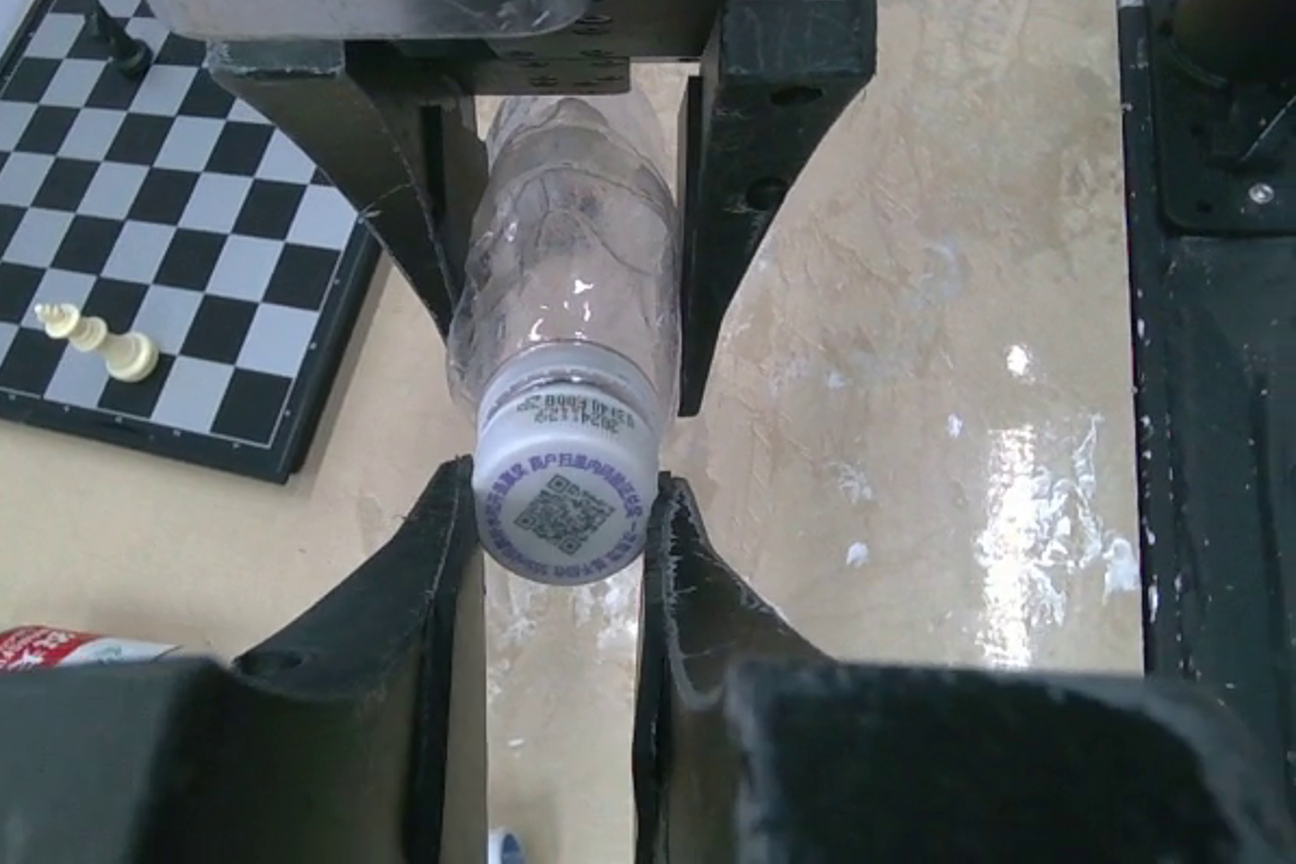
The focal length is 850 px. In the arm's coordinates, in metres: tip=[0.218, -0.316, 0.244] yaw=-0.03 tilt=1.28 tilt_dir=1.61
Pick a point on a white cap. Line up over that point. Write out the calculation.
White cap: at (565, 483)
Going straight down, the gripper lands at: (568, 489)
Gap right in the image: about 0.005 m
Gap up in the image: about -0.005 m
Image right, in the arm's axes = (cos(yaw), sin(yaw)) = (cos(-0.03), sin(-0.03)) = (1.000, -0.030)
Image up, in the arm's axes = (-sin(yaw), cos(yaw)) = (0.030, 1.000)
Move = gap right * image right + gap up * image up = 0.005 * (1.000, -0.030) + (-0.005) * (0.030, 1.000) = (0.005, -0.005) m
Target = tip + move = (0.218, -0.316) + (0.005, -0.005) = (0.223, -0.321) m
Distance to move = sqrt(0.005^2 + (-0.005)^2) = 0.007 m
Lined up before the move (within 0.02 m)? 0.007 < 0.02, so yes
